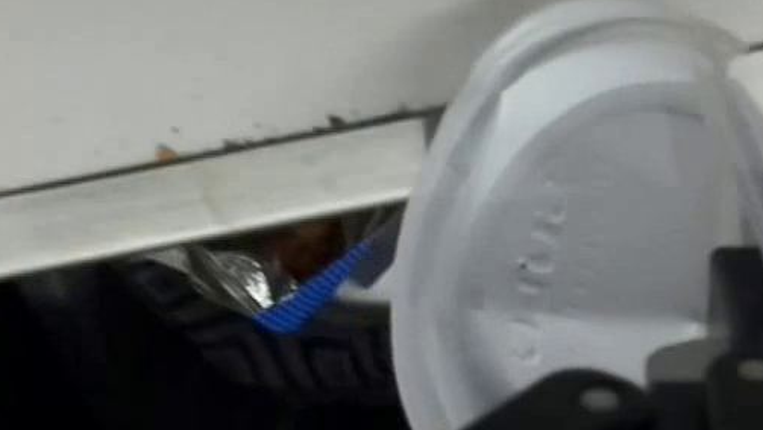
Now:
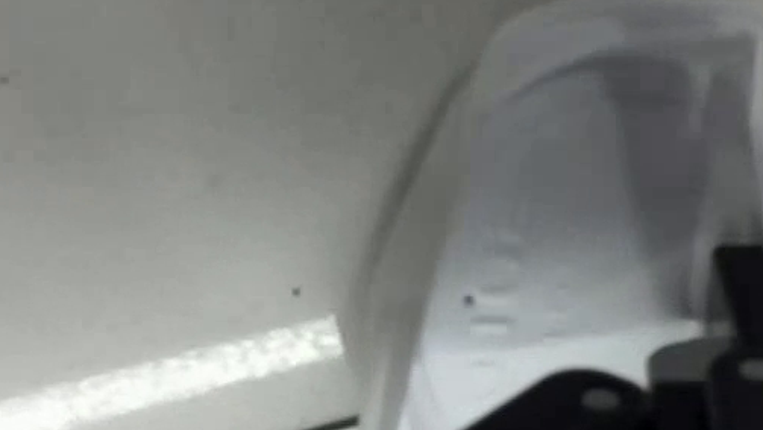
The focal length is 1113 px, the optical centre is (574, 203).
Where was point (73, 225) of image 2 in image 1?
out of view
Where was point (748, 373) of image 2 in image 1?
on the gripper
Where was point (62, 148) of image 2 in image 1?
out of view
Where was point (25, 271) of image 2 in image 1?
out of view
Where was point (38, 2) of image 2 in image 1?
out of view
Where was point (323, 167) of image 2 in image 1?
out of view
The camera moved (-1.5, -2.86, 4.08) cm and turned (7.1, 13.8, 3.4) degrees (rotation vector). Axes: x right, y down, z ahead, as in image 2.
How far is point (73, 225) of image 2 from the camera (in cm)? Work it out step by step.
Same point in image 1: out of view, so can't triangulate
Estimated depth ≈ 14.5 cm
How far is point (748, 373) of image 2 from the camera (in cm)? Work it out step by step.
Same point in image 1: it moves with the camera, so can't triangulate
Estimated depth ≈ 12.6 cm
